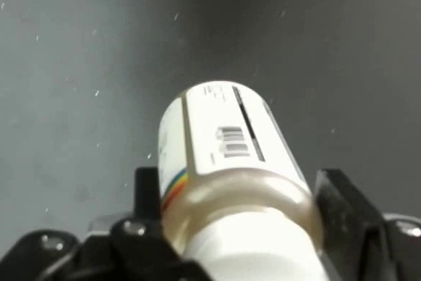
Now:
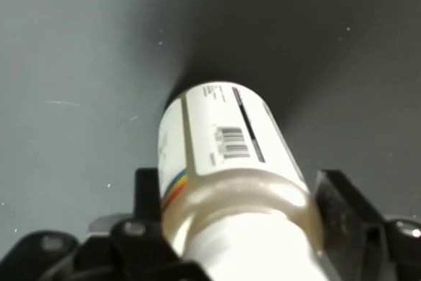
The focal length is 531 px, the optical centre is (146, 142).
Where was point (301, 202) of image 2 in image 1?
moved
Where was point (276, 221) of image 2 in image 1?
moved
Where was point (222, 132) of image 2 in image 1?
moved
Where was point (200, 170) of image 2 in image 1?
moved
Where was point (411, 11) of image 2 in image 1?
out of view
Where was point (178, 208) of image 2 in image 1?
moved
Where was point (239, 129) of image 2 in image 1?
moved
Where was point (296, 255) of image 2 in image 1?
moved
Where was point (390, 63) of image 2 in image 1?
out of view
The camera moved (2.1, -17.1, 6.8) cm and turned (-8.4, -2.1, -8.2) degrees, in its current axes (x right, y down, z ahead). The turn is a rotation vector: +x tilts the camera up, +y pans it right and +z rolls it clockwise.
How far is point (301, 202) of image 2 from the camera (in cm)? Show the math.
Match in image 1: it moved, so can't triangulate
Depth ≈ 15.2 cm
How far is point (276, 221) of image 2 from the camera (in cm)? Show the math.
Match in image 1: it moved, so can't triangulate
Depth ≈ 14.6 cm
